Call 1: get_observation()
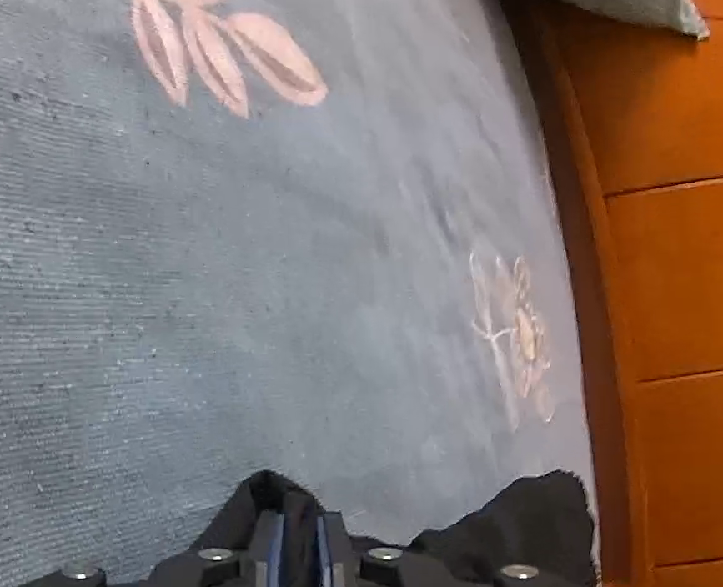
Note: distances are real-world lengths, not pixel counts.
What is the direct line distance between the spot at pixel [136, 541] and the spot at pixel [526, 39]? Somewhere around 0.872 m.
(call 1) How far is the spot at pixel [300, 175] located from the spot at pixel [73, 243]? About 0.105 m apart.
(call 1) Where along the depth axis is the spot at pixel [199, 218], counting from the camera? Estimated at 0.162 m.
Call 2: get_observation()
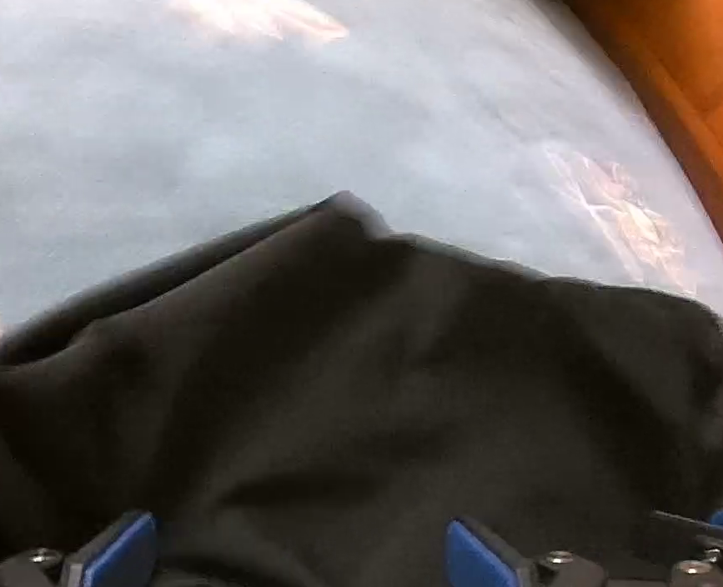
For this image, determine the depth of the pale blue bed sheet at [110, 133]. Somewhere near 0.201 m.
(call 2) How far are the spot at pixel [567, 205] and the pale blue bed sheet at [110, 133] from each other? About 0.314 m, straight-line.
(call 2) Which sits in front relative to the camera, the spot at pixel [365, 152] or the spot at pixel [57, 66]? The spot at pixel [57, 66] is in front.
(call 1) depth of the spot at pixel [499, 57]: Roughly 0.667 m.
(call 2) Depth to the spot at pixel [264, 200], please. The depth is 0.229 m.
